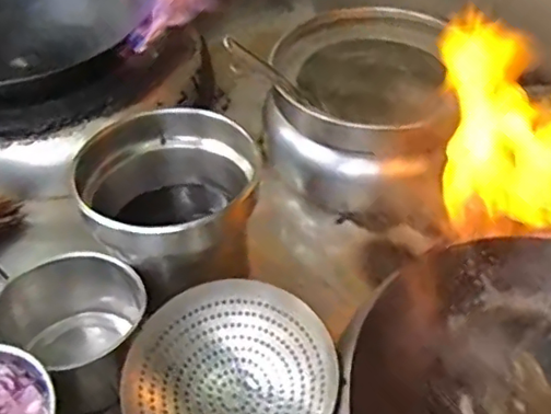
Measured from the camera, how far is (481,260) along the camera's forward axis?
0.678 m

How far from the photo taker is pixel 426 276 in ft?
1.968

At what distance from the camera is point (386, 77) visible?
0.967m

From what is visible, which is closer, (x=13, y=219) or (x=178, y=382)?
(x=178, y=382)

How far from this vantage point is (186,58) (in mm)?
999

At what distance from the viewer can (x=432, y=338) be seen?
596 mm

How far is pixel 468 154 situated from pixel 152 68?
53.0 cm

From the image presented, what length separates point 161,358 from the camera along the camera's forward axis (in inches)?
28.67

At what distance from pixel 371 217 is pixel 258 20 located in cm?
50.2

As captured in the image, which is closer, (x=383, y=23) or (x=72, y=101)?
(x=72, y=101)

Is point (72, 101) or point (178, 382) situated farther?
point (72, 101)

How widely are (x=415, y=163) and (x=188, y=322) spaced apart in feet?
1.340

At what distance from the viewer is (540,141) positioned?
2.246 feet

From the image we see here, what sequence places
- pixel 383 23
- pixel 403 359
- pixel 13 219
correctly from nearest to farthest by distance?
pixel 403 359, pixel 13 219, pixel 383 23

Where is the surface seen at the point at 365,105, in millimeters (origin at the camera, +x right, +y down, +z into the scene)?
(137, -153, 956)

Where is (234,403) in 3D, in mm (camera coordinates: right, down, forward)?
(-45, 221, 712)

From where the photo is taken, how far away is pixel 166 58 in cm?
98.5

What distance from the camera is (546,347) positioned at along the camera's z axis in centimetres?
66.1

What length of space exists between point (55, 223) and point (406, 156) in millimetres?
528

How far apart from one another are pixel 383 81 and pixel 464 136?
32.0 centimetres

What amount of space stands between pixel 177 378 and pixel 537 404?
38.1cm

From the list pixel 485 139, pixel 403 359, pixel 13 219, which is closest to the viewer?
pixel 403 359

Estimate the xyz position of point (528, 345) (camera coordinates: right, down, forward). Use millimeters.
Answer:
(265, 145, 659)
